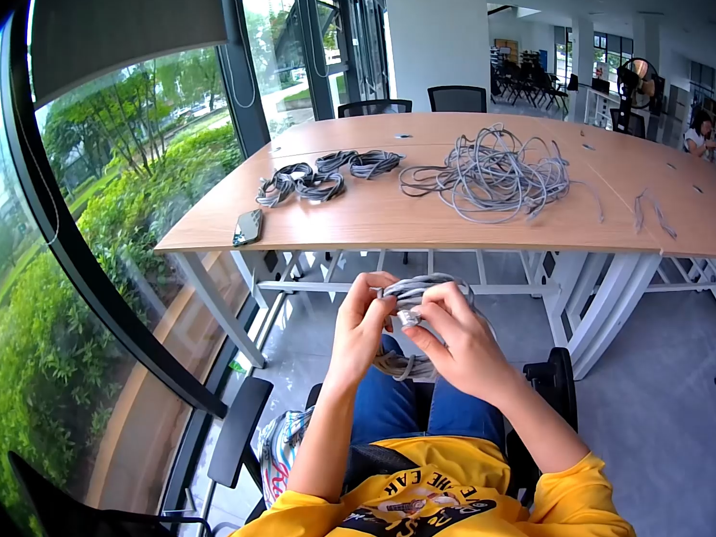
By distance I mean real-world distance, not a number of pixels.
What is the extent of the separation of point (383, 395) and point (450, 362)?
1.218 ft

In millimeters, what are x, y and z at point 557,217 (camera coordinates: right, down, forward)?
(457, -119, 566)

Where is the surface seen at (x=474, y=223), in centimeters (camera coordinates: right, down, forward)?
(24.4, -9.5, 58.7)

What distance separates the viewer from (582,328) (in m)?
0.785

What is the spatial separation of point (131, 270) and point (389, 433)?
1282mm

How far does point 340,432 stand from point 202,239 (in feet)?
2.013

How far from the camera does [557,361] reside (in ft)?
1.515

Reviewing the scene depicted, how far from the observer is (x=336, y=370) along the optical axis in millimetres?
280

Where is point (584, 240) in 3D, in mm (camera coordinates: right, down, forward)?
(484, -62, 501)

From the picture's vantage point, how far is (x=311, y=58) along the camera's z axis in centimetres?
202.2

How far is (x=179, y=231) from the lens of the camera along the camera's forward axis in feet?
2.523

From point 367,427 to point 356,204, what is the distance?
0.510 metres

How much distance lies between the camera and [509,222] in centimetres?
57.5

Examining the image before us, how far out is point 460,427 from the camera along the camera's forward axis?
0.483m

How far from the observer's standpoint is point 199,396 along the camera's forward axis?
981mm

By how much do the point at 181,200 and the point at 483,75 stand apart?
7.697 ft

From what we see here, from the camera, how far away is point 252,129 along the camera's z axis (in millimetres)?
1338
